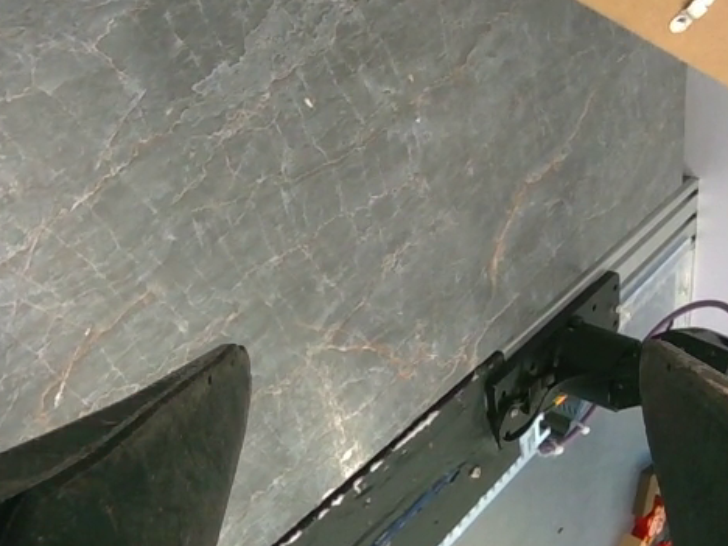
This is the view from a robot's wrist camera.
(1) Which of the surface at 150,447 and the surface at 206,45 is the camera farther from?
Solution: surface at 206,45
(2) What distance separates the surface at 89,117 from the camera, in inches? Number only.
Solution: 10.4
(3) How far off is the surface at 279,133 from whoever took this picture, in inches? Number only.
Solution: 12.7
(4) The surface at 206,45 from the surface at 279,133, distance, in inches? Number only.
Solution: 2.0
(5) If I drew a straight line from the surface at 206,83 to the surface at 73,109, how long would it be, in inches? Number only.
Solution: 2.2
